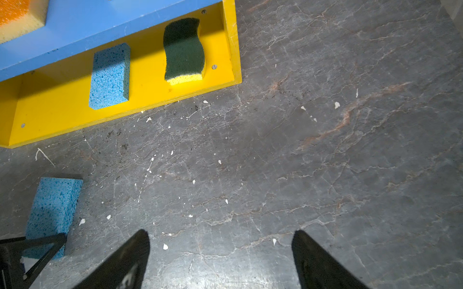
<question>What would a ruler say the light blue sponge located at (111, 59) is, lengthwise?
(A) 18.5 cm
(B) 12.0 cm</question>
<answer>B</answer>
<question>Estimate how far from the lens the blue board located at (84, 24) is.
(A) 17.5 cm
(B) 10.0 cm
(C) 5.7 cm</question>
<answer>A</answer>
